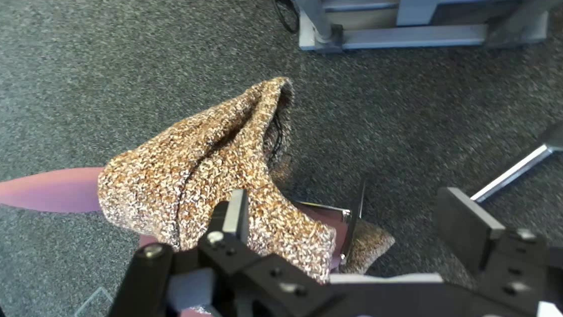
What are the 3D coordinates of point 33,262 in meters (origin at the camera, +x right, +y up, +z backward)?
(-1.039, -0.435, -1.526)

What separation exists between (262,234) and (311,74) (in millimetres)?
887

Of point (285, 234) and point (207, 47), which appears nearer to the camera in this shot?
point (285, 234)

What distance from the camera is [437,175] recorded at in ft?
3.422

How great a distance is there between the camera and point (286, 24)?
1.113 metres

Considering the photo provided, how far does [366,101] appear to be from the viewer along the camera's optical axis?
1085 millimetres

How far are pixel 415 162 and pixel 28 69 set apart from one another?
1.483m

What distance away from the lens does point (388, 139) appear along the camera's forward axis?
3.526 feet

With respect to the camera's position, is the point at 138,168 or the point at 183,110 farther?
the point at 183,110

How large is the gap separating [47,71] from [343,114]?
45.42 inches

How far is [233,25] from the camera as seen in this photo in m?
1.187

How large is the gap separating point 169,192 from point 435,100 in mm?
901

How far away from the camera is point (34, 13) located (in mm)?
1409

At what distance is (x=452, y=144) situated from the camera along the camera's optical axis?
1.030 m

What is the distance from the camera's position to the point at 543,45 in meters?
0.955

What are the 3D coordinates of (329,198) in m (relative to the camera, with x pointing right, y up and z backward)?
(0.148, -0.125, -1.134)

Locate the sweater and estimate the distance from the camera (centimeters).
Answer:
(222, 163), 35.2 centimeters

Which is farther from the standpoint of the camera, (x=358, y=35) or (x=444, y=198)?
(x=358, y=35)
